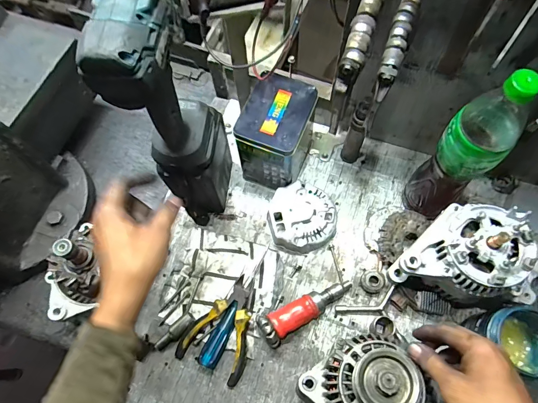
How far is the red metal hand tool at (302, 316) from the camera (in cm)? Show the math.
Edge pixels: (260, 331), (352, 284)
True span parallel to the image plane: about 15.3 cm
Span in the image = sqrt((352 - 260)^2 + (331 - 284)^2) = 103 px
Focal length: about 340 px
Distance = focal length * true span / span in the image = 340 * 15.3 / 103 = 50.5 cm
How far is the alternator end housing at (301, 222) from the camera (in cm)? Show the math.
Edge pixels: (301, 181), (301, 254)
True span parallel to the image plane: about 11.9 cm
Span in the image = 254 - 181 = 73 px
Distance = focal length * true span / span in the image = 340 * 11.9 / 73 = 55.4 cm
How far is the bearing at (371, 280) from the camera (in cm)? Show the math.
Edge pixels: (359, 282), (385, 282)
True span parallel to the image plane: about 4.0 cm
Span in the image = 385 - 359 = 26 px
Distance = focal length * true span / span in the image = 340 * 4.0 / 26 = 52.3 cm
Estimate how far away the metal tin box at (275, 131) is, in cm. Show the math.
Edge pixels: (292, 78), (256, 183)
True span parallel to the image plane: about 18.0 cm
Span in the image = sqrt((292 - 256)^2 + (183 - 78)^2) = 111 px
Distance = focal length * true span / span in the image = 340 * 18.0 / 111 = 55.1 cm
